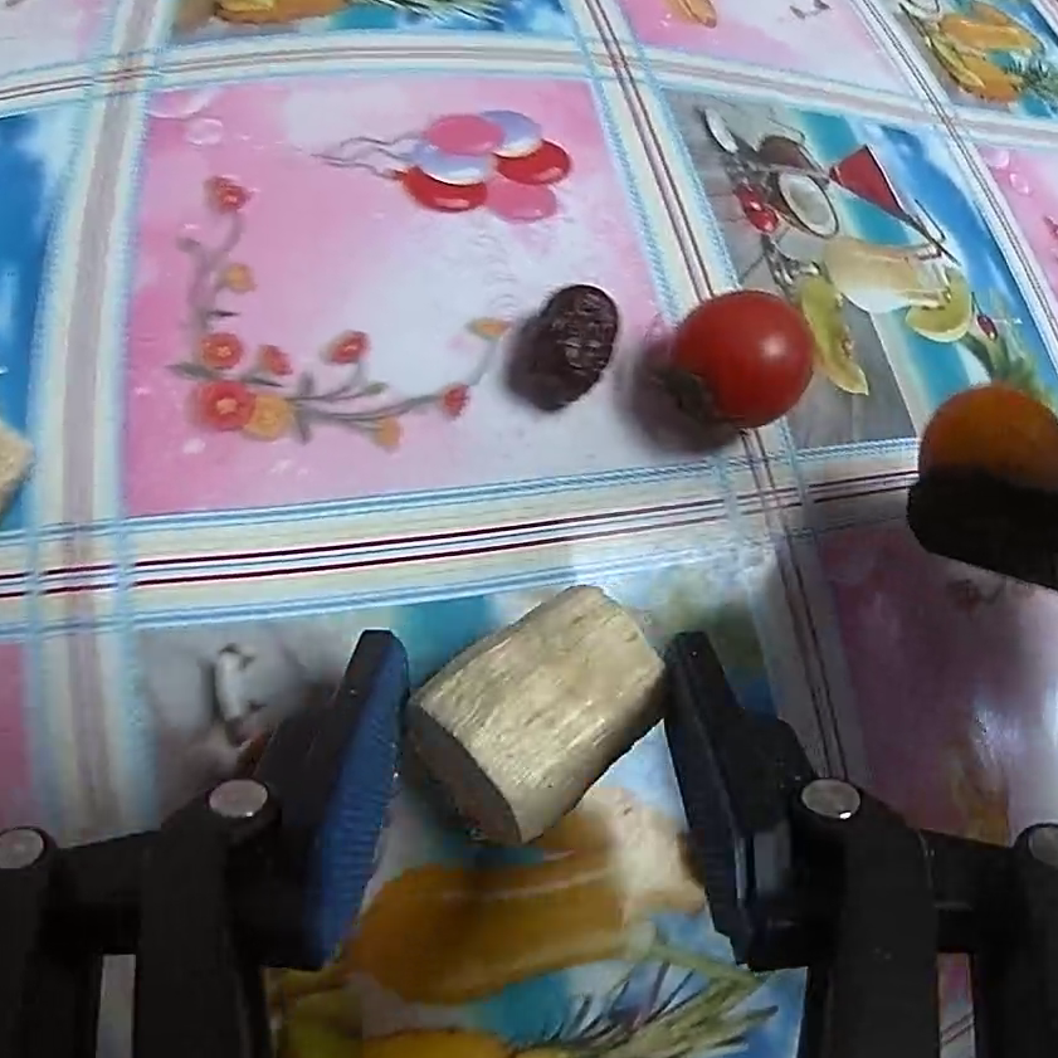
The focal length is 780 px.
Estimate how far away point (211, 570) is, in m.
0.136
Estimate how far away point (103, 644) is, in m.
0.125
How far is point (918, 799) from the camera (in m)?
0.149
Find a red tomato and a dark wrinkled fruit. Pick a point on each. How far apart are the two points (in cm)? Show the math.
Red tomato: at (734, 359), depth ≈ 15.4 cm
Dark wrinkled fruit: at (566, 346), depth ≈ 15.4 cm
Offset in the image plane ≈ 3.4 cm
Depth offset = 15.4 - 15.4 = 0.0 cm
Total distance = √(offset in the image plane² + depth offset²) = √(3.4² + 0.0²) = 3.4 cm
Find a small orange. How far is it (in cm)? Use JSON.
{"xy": [1000, 434], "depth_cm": 13.6}
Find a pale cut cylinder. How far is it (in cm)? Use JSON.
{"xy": [539, 740], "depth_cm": 10.1}
